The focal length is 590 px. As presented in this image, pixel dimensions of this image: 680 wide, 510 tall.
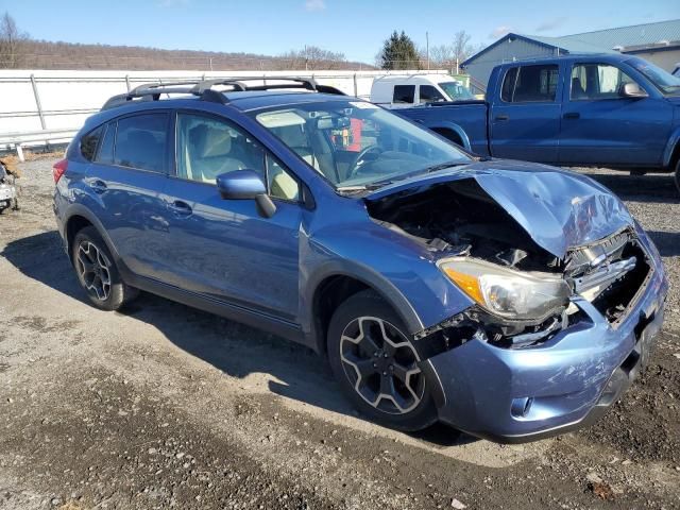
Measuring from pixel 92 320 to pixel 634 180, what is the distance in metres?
8.79

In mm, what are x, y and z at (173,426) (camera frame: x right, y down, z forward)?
(-950, 980, 3350)

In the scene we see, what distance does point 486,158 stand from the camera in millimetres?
4344

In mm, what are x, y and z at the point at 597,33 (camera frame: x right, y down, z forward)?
(21982, -18900, 50031)

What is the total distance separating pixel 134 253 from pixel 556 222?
314 centimetres

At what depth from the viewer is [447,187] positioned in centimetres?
316

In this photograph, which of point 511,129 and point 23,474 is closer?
point 23,474

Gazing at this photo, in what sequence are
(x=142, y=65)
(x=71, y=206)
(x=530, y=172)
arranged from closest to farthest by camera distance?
1. (x=530, y=172)
2. (x=71, y=206)
3. (x=142, y=65)

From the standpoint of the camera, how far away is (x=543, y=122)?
28.5 feet

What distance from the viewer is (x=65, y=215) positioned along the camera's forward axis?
5.18 metres

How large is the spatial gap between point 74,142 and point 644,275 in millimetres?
4732

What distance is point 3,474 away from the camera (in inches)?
119

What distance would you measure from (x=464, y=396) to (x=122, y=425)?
198 centimetres

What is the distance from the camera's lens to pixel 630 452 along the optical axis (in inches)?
114

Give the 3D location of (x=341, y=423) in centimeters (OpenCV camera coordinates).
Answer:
(1, 95, 329)

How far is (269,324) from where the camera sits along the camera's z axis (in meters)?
3.69

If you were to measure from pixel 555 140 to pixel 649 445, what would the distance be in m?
6.48

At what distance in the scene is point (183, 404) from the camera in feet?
11.8

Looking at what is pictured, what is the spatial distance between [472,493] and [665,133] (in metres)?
6.92

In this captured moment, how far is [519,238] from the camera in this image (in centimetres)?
314

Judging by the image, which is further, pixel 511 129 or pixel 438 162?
pixel 511 129

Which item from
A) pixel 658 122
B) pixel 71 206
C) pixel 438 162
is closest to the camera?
pixel 438 162

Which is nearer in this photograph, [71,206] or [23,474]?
[23,474]
